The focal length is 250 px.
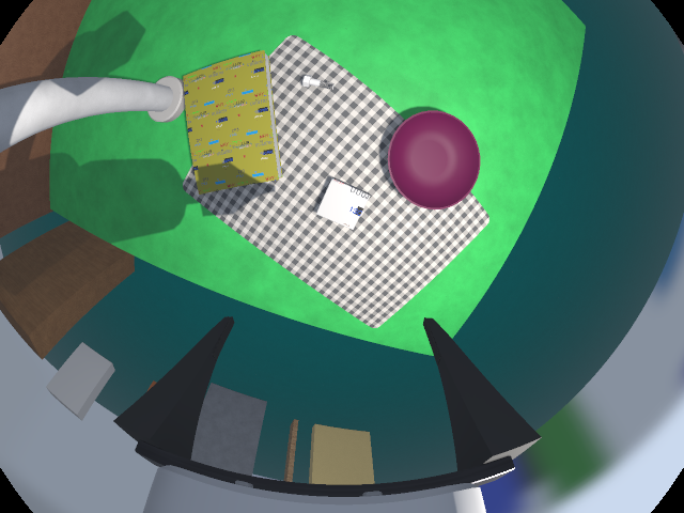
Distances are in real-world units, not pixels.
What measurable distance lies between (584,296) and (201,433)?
3109 millimetres

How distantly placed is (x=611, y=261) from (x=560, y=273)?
81.0cm

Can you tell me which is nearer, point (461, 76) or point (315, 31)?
point (315, 31)

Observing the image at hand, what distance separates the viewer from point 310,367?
1.506 meters

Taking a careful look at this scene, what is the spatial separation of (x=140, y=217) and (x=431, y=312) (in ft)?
2.255

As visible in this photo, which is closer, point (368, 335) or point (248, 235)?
point (248, 235)

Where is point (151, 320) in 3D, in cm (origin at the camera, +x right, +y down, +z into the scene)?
(-134.2, 44.7, 136.2)

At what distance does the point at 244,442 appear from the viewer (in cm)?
130.3

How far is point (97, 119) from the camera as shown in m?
0.312

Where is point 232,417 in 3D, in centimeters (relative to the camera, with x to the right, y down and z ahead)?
(-80.1, 117.6, 144.4)

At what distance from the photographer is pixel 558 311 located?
4.617 ft

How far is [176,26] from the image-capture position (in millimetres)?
257

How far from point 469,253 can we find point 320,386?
1.517 metres

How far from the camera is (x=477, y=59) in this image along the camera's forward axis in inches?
12.09

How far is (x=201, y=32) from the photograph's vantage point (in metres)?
0.274

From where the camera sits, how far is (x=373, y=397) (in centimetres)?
167.2

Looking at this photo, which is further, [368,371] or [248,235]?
[368,371]
